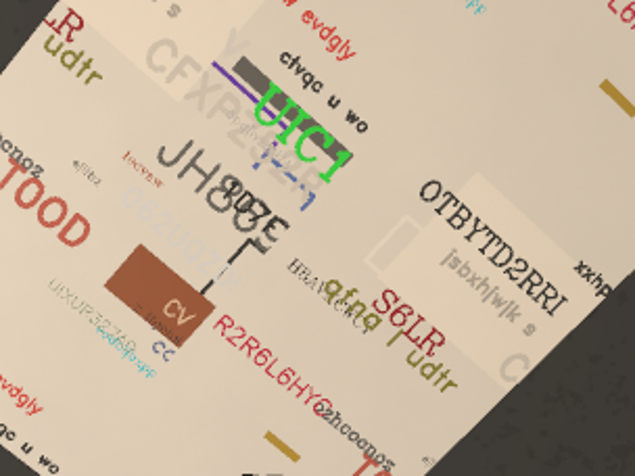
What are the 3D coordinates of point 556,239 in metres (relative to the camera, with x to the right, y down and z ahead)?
(0.082, 0.001, 0.307)

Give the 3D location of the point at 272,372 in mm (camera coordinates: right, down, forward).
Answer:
(-16, 49, 302)

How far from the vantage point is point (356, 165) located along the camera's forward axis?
0.29m

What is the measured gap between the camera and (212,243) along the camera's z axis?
0.29 metres

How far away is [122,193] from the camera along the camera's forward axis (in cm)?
28.3

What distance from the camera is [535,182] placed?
0.992 ft

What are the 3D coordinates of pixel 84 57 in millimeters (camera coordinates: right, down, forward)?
(-78, -61, 273)

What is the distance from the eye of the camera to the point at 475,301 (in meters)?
0.31

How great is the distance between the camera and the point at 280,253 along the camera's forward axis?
0.29 metres

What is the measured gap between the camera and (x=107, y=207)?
0.928 feet

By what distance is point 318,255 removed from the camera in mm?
297

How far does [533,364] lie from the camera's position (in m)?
0.32
